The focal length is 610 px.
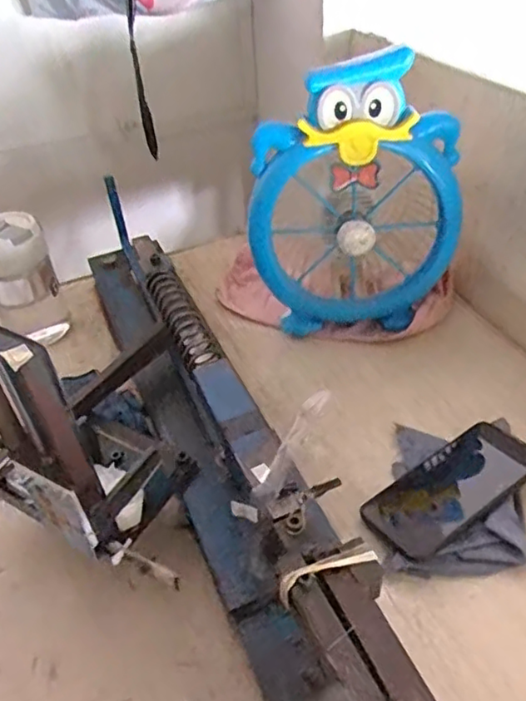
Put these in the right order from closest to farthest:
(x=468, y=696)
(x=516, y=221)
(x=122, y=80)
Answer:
1. (x=468, y=696)
2. (x=516, y=221)
3. (x=122, y=80)

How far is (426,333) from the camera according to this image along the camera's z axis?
0.711 metres

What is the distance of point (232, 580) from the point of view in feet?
1.478

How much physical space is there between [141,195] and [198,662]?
1018 mm

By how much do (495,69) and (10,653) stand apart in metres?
1.344

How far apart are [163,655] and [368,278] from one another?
20.26 inches

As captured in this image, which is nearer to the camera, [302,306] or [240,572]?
[240,572]

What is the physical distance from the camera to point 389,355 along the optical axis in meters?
0.707

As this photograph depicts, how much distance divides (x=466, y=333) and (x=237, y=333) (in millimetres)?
274

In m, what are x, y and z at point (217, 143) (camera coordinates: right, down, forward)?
(-0.091, -0.416, 1.216)

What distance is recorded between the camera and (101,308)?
81.7 centimetres

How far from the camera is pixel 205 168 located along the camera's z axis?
1.268 metres

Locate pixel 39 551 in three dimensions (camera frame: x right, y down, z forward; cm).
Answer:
(-20.3, 18.3, 55.4)

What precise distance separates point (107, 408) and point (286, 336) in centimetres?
23.6

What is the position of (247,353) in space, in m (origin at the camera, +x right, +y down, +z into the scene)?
(-0.019, 0.004, 0.735)

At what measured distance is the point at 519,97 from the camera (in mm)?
602

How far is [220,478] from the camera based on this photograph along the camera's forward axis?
1.723 feet

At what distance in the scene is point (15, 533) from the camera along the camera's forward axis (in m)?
0.568

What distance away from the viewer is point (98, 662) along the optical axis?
1.562ft

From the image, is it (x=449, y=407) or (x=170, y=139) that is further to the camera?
(x=170, y=139)

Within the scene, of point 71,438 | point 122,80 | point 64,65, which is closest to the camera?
point 71,438

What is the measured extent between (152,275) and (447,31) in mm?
867

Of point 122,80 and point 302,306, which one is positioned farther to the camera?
point 122,80
